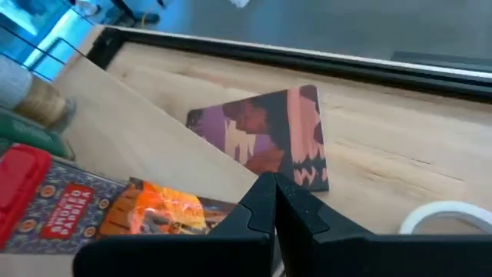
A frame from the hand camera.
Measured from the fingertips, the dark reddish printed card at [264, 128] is 27 cm away.
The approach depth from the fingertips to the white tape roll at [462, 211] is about 11 cm.
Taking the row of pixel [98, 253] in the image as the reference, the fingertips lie above it.
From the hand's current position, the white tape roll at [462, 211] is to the right.
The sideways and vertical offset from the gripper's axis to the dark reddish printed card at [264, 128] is 1 cm right and 6 cm down.
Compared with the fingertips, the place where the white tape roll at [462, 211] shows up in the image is lower.
